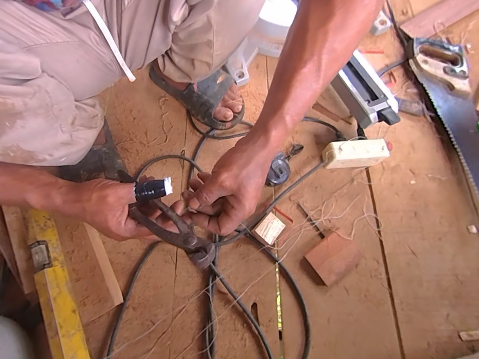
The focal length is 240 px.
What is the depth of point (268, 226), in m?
0.450
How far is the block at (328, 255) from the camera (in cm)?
45.8
